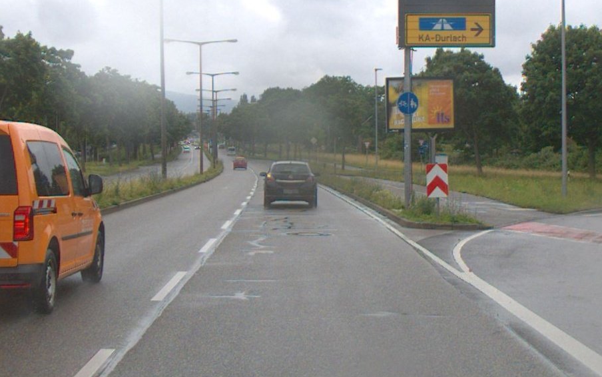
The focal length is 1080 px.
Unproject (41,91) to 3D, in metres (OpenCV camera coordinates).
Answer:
(-17.60, -6.23, 73.05)

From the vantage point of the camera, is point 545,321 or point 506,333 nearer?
point 506,333

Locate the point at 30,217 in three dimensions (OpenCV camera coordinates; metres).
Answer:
(-2.47, 0.25, 9.87)

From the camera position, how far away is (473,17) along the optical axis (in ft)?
94.1

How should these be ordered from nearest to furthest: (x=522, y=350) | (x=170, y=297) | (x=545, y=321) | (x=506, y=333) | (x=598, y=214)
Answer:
(x=522, y=350), (x=506, y=333), (x=545, y=321), (x=170, y=297), (x=598, y=214)

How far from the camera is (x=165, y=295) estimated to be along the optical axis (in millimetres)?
12033

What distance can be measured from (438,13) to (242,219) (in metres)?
7.51

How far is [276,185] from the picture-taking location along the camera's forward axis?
33195mm

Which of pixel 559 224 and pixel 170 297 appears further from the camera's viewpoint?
pixel 559 224

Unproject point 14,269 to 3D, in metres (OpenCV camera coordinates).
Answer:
(-2.42, 0.64, 9.14)

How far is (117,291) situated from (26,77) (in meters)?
62.7

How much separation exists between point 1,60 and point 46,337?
64011 mm

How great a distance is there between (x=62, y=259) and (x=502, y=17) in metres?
20.0

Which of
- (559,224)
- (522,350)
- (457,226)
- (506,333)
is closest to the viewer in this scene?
(522,350)

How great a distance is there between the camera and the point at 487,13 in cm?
2868

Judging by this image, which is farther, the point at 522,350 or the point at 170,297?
the point at 170,297

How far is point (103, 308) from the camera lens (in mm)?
10936

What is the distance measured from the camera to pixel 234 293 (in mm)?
12285

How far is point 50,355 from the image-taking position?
8425 mm

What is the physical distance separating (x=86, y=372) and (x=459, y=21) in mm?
22422

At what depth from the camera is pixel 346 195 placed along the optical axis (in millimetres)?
47157

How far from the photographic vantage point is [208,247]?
1833 cm

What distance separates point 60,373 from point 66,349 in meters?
0.90
